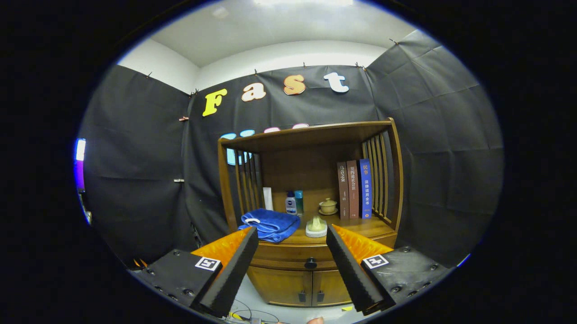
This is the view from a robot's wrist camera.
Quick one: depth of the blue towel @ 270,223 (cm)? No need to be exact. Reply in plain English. The blue towel @ 270,223 is at a depth of 46 centimeters.
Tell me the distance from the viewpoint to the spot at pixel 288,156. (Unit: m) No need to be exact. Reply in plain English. Measured from the camera, the spot at pixel 288,156 is 0.76 meters away.
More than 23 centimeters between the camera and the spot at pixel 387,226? yes
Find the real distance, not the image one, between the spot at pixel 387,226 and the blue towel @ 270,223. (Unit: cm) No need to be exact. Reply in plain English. A string stretched from the spot at pixel 387,226 to the blue towel @ 270,223 would measure 41 centimeters.
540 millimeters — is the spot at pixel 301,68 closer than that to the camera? no
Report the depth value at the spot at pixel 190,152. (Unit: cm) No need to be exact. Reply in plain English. The estimated depth of the spot at pixel 190,152 from the camera is 115 centimeters.
